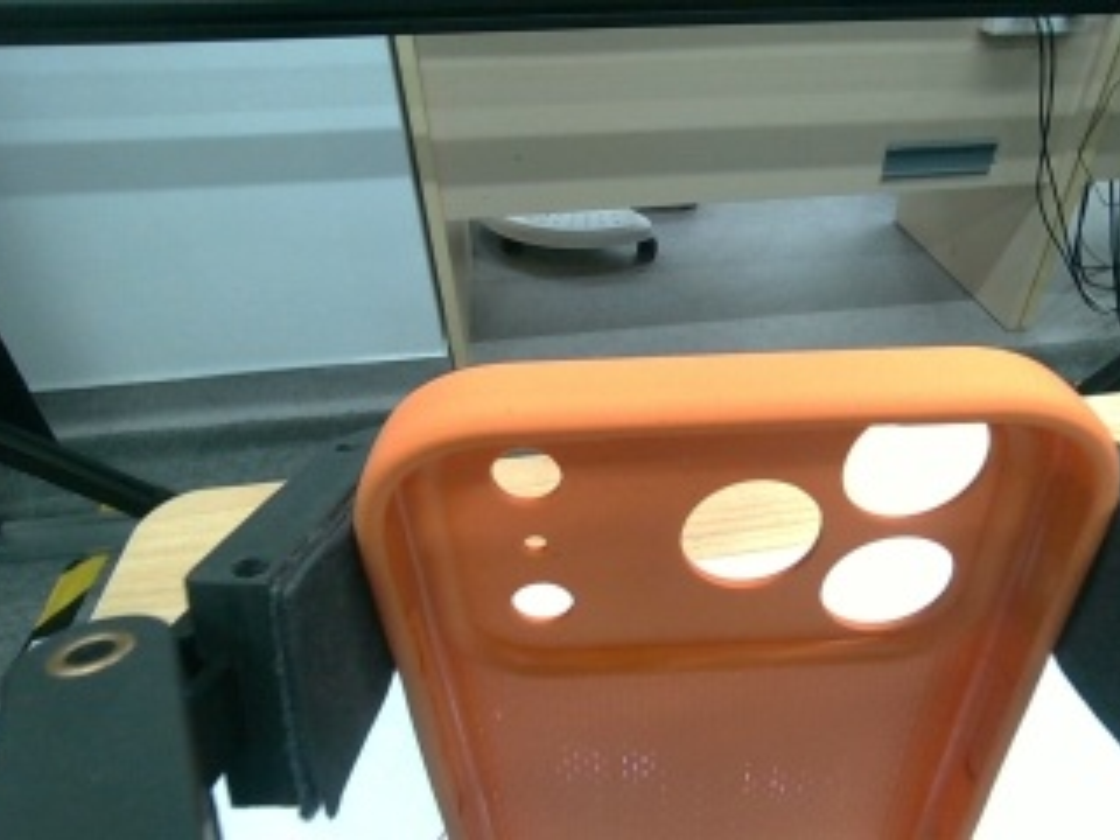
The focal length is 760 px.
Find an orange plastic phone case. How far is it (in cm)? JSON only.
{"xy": [666, 691], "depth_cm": 9.5}
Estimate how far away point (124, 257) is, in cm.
121.1
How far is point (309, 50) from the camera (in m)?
1.07
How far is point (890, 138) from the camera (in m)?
1.33
